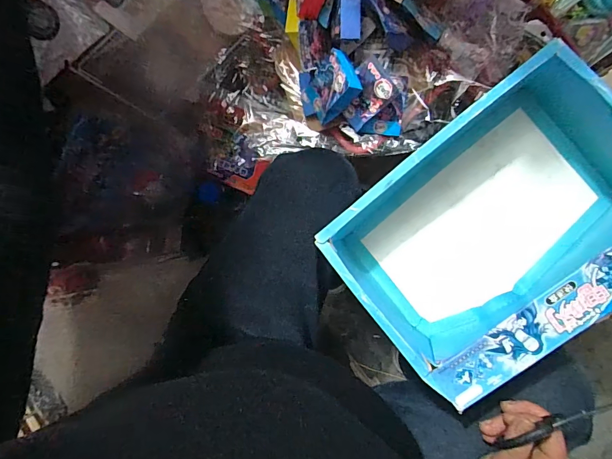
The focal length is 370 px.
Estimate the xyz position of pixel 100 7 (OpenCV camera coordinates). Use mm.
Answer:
(-216, -237, 432)

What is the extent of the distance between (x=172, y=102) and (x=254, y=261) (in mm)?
297

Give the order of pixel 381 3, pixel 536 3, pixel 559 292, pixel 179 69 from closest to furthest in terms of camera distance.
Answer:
1. pixel 559 292
2. pixel 381 3
3. pixel 536 3
4. pixel 179 69

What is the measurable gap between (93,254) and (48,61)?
10.27 inches

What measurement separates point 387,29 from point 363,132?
0.442ft

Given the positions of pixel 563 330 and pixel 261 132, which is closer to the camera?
pixel 563 330

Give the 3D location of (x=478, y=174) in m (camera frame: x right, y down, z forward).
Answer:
(0.187, -0.059, 0.388)

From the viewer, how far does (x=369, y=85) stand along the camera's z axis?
0.495 meters

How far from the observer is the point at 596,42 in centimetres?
51.5

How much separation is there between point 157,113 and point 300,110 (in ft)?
0.753

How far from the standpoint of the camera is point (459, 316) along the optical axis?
0.400 meters

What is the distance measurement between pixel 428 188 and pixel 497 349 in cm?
18.1

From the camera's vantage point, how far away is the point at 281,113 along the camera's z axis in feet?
1.835

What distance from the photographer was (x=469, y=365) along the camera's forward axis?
0.323 m

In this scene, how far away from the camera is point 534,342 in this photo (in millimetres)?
306

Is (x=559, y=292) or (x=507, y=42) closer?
(x=559, y=292)

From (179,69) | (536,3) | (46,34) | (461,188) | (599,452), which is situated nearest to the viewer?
(46,34)

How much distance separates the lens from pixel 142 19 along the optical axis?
470mm

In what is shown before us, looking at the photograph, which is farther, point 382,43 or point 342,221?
point 382,43

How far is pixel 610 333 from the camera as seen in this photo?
0.724 m

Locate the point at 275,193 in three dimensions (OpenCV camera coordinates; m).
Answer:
(-0.037, -0.046, 0.500)

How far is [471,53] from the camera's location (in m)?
0.510

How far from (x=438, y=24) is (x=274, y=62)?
0.768 feet
